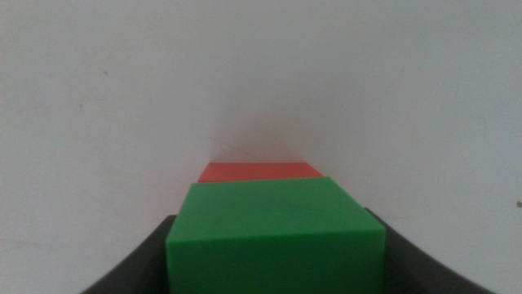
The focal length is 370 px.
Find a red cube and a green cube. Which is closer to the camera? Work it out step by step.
Red cube: pixel (260, 171), depth ≈ 17.6 cm
Green cube: pixel (276, 237), depth ≈ 9.0 cm
Compare the depths: 9.0 < 17.6
Closer: green cube
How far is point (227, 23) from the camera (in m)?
0.18
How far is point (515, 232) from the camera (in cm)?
19.4
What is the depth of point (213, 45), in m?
0.18
